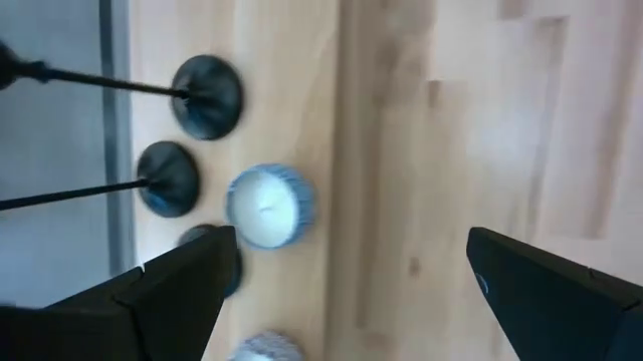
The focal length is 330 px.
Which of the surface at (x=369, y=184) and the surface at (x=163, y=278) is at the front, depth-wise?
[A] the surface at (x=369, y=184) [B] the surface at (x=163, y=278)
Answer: B
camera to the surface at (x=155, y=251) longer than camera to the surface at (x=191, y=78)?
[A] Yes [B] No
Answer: A
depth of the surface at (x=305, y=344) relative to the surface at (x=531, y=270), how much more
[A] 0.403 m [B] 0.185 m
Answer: B
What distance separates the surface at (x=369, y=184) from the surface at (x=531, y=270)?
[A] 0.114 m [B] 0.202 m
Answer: B
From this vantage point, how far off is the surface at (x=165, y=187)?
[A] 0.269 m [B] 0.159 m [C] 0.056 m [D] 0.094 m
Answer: A
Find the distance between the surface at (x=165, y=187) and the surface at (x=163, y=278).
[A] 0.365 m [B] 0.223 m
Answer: B
